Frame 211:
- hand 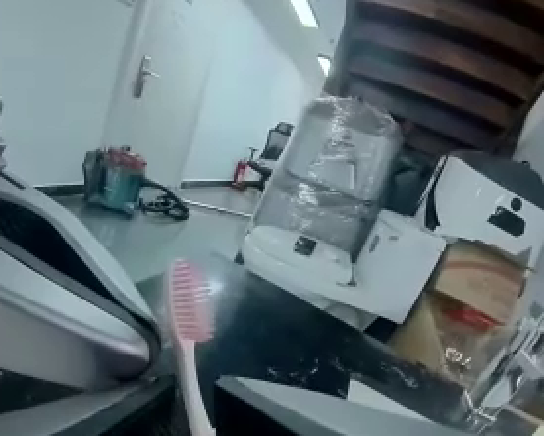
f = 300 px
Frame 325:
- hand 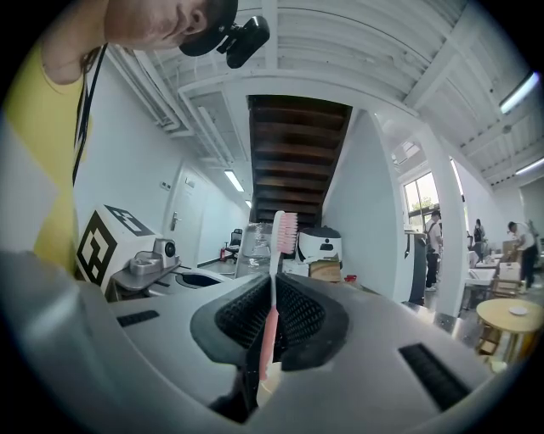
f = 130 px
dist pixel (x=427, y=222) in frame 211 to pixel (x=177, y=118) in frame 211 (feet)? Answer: Just about 7.6 ft.
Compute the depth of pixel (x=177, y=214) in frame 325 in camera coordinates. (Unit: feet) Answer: Roughly 6.7 ft from the viewpoint.
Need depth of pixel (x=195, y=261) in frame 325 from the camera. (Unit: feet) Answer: 8.6 ft from the camera.
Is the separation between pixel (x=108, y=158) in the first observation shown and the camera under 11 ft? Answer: yes
